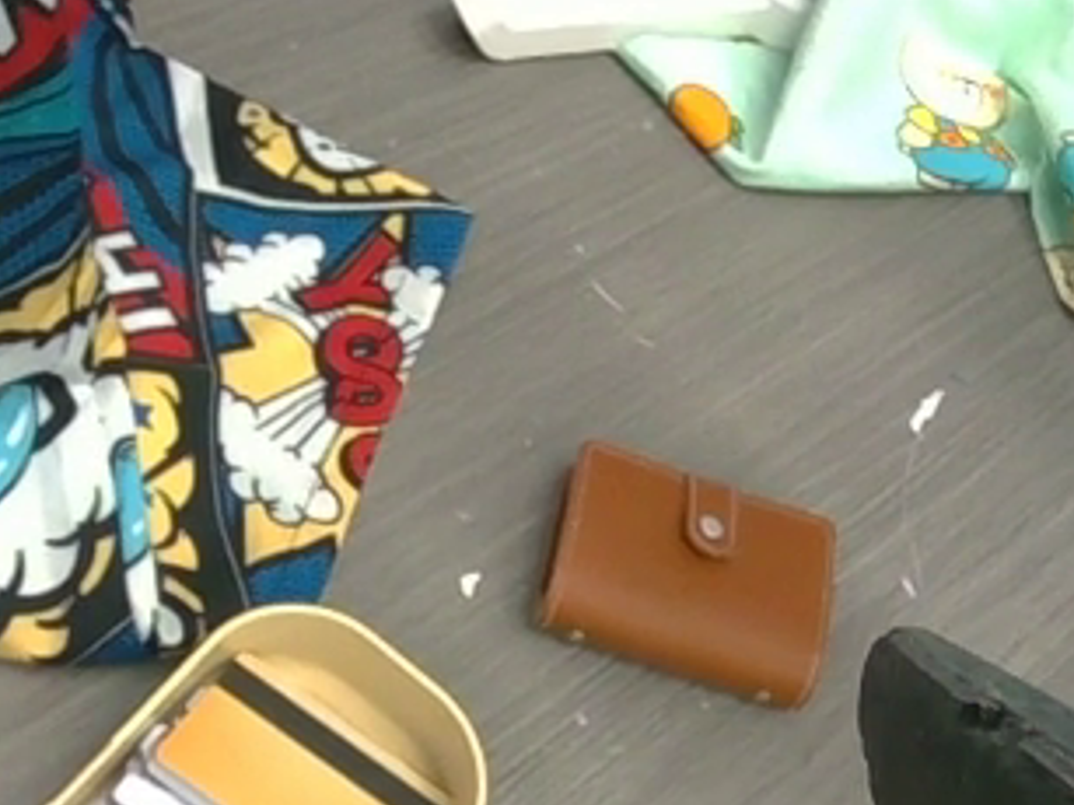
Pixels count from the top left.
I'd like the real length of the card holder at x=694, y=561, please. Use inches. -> 4.2 inches or so.
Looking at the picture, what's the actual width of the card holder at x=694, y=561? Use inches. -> Around 2.9 inches across.
